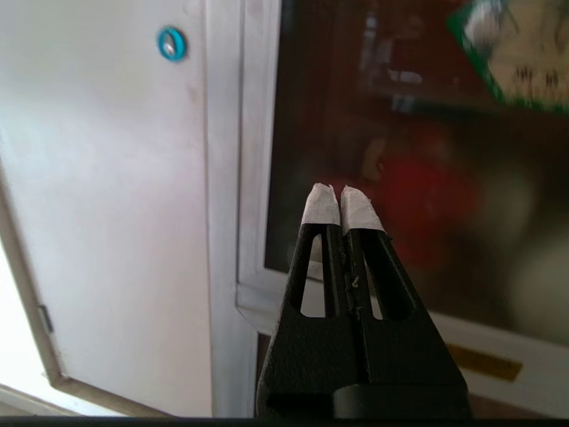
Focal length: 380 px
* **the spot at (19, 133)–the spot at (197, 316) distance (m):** 0.529
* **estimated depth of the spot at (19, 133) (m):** 0.813
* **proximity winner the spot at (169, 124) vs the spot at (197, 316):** spot at (169, 124)
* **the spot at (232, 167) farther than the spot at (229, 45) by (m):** 0.061
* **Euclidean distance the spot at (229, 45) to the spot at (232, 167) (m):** 0.123
